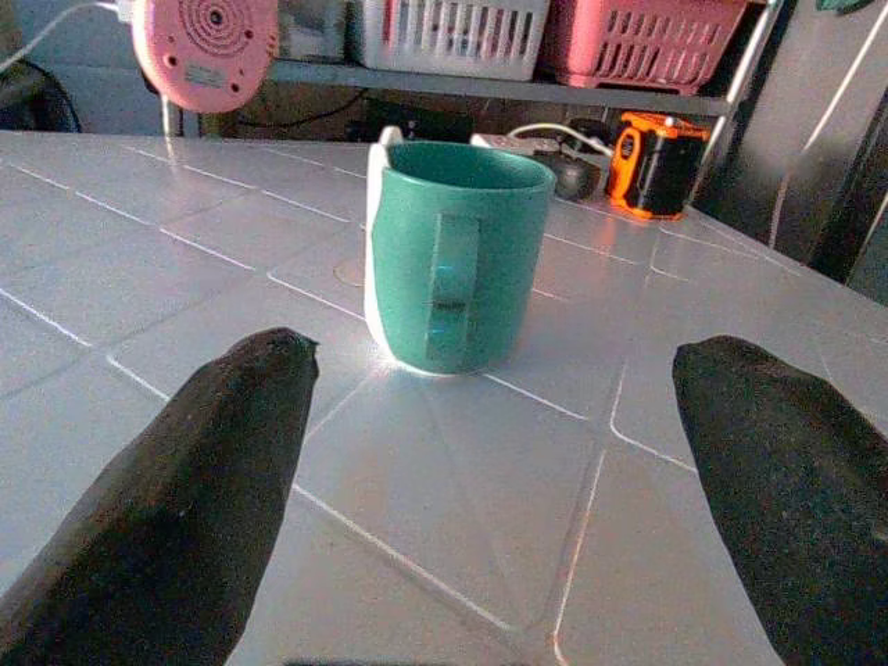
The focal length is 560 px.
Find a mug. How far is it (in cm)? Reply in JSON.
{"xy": [451, 257], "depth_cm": 22.2}
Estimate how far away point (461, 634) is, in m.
0.158
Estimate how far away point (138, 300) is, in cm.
30.0
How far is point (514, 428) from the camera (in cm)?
24.2
